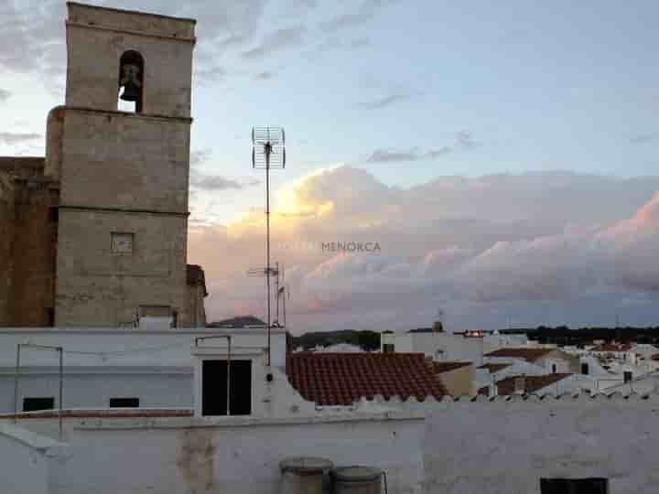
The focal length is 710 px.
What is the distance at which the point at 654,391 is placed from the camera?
613 inches

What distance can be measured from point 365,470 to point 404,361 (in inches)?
293

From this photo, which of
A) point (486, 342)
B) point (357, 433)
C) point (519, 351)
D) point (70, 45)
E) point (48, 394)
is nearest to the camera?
point (357, 433)

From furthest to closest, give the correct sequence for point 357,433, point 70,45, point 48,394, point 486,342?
point 486,342, point 70,45, point 48,394, point 357,433

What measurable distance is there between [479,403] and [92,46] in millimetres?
13260

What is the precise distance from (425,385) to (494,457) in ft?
7.05

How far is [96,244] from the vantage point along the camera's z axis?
726 inches

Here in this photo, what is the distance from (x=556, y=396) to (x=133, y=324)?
33.9ft

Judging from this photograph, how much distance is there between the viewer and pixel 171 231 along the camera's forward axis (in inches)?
742

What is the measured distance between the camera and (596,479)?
1467 centimetres

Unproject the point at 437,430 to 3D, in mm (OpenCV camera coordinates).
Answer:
(2166, 3665, 14219)

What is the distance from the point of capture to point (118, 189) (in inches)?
733

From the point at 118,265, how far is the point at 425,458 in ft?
30.4

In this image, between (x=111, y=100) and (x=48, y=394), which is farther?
(x=111, y=100)

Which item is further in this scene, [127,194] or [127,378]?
[127,194]

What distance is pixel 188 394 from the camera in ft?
48.6

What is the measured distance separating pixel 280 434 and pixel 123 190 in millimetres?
10823

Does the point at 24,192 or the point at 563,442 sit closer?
the point at 563,442

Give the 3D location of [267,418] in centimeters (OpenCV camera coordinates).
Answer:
(-84, 234, 971)

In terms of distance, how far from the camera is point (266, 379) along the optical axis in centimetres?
1272

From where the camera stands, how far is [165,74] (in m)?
19.3

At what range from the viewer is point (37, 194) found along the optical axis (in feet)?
61.4

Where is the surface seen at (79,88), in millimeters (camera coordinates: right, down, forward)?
(-6510, -4130, 18516)
